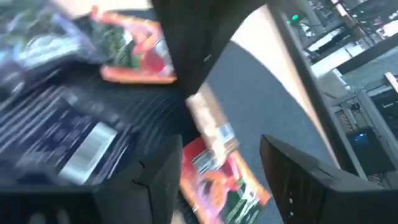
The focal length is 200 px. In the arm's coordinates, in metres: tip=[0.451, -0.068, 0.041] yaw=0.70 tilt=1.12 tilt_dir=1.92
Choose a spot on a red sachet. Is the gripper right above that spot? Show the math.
Red sachet: pixel (227, 183)
Going straight down, the gripper lands at: (179, 168)
Error right in the picture: about 0.044 m
Error up in the picture: about -0.002 m
Picture right, in the arm's axes = (cos(yaw), sin(yaw)) = (cos(0.70), sin(0.70)) = (0.765, 0.644)
Picture up, in the arm's axes = (-sin(yaw), cos(yaw)) = (-0.644, 0.765)
Move = error right * picture right + error up * picture up = 0.044 * (0.765, 0.644) + (-0.002) * (-0.644, 0.765) = (0.035, 0.027) m
Goal = tip + move = (0.451, -0.068) + (0.035, 0.027) = (0.486, -0.041) m
Length of the move = sqrt(0.035^2 + 0.027^2) = 0.044 m
Lined up (within 0.02 m)? 0.044 >= 0.02, so no
